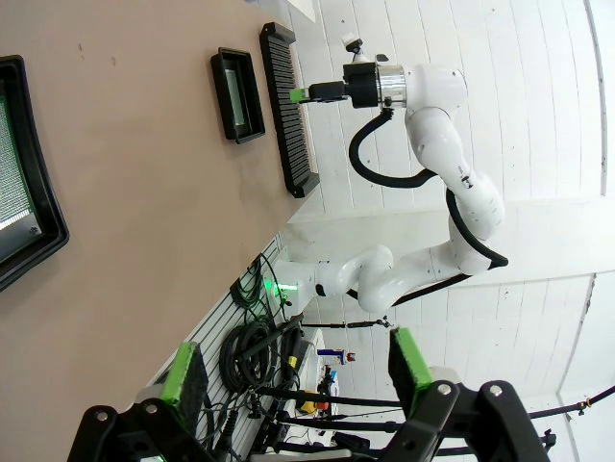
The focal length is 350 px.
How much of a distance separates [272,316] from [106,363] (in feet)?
2.582

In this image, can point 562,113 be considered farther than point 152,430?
Yes

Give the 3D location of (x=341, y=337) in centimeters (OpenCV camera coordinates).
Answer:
(26.7, 76.6, 254.2)

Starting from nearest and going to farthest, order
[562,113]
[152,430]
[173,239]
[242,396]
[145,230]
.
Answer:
[152,430] < [145,230] < [173,239] < [242,396] < [562,113]

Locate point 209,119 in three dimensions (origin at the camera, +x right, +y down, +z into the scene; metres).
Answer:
(-0.174, -0.207, 0.581)

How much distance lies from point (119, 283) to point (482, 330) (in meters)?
2.464

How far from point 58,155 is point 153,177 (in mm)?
161

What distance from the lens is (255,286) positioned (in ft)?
3.331

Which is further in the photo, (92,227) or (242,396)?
(242,396)

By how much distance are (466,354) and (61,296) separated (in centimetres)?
264.0

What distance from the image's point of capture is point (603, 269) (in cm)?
174.7

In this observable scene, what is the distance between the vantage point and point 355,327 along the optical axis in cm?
231.9

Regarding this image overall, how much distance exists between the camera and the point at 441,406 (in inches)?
3.40

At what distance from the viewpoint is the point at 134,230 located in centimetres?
40.7

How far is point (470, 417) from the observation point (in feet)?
0.294

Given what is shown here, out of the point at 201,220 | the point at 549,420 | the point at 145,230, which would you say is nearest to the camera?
the point at 145,230

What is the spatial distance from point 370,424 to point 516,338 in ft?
6.089

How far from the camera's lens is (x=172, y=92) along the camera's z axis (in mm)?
481

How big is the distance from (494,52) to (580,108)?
67.0 cm

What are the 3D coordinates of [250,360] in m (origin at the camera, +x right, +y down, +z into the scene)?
(-0.162, 0.359, 0.952)

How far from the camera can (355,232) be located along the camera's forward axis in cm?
217.4

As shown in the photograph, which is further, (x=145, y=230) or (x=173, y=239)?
(x=173, y=239)

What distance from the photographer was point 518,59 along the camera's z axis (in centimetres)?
159.8
